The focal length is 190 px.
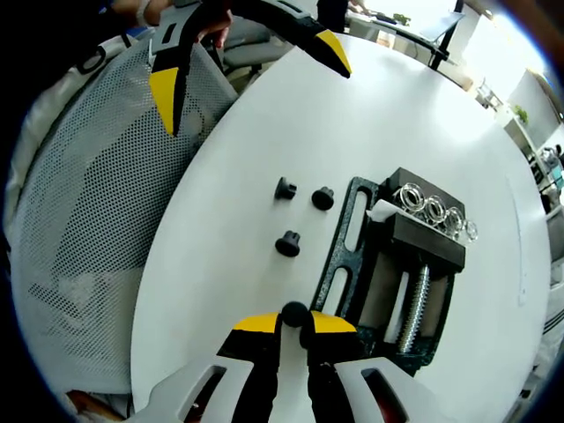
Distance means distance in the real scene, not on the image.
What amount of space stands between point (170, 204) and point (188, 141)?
0.307ft

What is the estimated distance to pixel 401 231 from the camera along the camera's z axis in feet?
0.348

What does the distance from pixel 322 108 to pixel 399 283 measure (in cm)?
20.9

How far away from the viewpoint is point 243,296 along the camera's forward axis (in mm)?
134

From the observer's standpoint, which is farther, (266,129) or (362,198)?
(266,129)

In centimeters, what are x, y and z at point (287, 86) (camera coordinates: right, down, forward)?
(-0.3, -19.6, 21.7)

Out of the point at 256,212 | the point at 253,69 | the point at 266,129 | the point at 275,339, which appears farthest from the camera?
the point at 253,69

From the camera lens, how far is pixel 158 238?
148mm

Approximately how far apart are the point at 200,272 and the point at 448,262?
0.196 metres

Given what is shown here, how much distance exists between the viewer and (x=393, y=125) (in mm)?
197

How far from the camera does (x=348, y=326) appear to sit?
82 mm

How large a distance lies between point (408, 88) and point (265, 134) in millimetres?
319

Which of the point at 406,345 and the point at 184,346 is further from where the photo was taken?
the point at 184,346

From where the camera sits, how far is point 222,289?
13.5cm

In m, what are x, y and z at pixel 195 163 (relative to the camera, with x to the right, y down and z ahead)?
(-0.100, -0.063, 0.173)

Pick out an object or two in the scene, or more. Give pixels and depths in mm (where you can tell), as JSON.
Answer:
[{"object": "mesh chair", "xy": [89, 220]}, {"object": "black vise", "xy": [426, 243], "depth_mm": 103}]

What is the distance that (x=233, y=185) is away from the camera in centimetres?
16.4

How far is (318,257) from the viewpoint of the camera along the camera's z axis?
0.144 m
